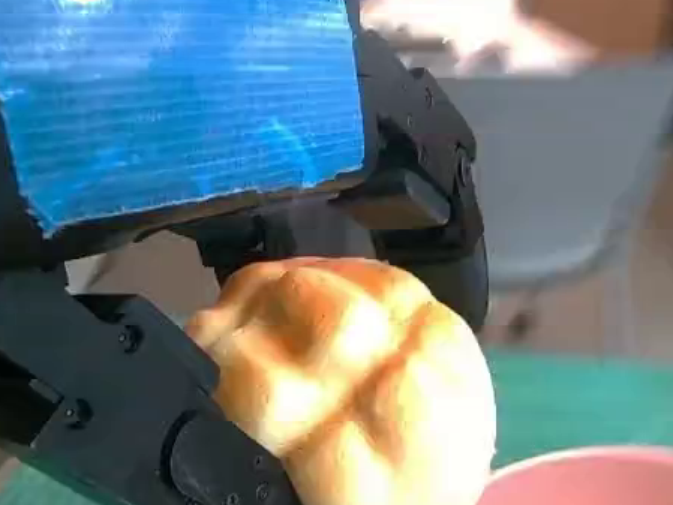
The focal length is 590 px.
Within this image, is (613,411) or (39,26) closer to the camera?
(39,26)

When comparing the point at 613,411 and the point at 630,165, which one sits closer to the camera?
the point at 613,411

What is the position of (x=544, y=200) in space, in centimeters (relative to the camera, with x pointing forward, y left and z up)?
(84.0, -30.1, 7.6)

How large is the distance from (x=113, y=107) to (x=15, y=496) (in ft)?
1.23

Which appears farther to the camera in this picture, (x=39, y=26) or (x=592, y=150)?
(x=592, y=150)

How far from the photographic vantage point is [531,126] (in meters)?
0.76

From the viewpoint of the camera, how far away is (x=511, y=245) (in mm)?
885

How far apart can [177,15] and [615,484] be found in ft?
0.73

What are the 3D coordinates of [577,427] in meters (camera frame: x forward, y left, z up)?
(0.358, -0.152, -0.110)

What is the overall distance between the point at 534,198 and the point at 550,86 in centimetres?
16.7

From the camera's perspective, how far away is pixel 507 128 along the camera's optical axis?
2.496 feet

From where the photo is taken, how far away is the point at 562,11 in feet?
9.06

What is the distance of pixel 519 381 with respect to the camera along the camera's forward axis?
0.40m

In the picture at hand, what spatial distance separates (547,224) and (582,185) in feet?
0.25

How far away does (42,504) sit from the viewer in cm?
34.9

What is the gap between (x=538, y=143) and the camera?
0.78m

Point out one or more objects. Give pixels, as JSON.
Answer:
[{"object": "round bread roll", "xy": [340, 418]}]

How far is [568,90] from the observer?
0.74 meters
